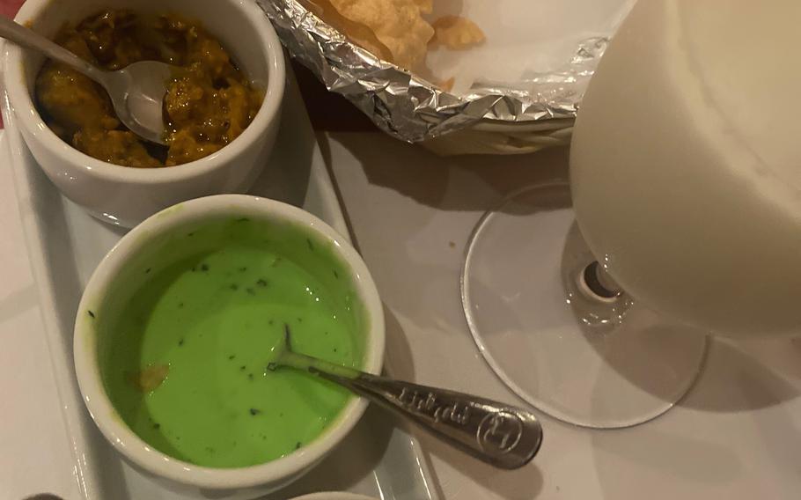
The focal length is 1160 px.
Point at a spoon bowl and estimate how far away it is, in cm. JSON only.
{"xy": [140, 97], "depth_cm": 33.4}
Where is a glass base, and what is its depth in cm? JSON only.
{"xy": [569, 319], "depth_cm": 35.3}
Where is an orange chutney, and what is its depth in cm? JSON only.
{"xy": [187, 99], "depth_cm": 32.9}
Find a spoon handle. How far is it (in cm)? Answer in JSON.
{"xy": [455, 417], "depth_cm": 27.9}
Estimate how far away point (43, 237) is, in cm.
32.2
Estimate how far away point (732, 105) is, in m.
0.25
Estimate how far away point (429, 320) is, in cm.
34.1
